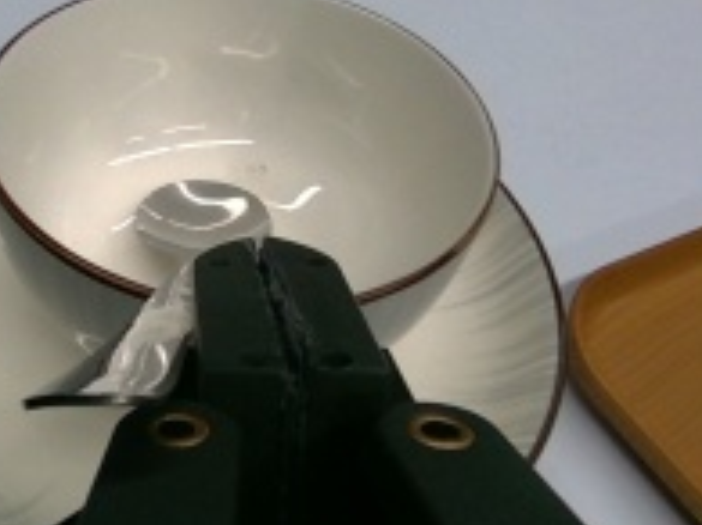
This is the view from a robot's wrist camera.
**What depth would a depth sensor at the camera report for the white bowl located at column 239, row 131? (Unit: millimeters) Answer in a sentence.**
The depth of the white bowl located at column 239, row 131 is 218 mm.

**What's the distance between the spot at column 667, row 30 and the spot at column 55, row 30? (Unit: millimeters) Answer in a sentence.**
The Euclidean distance from the spot at column 667, row 30 to the spot at column 55, row 30 measures 303 mm.

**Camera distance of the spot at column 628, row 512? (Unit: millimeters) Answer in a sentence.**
Seen from the camera, the spot at column 628, row 512 lies at a depth of 210 mm.

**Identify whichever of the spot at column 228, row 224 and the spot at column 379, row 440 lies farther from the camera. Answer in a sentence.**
Comparing the spot at column 379, row 440 and the spot at column 228, row 224, the more distant object is the spot at column 228, row 224.

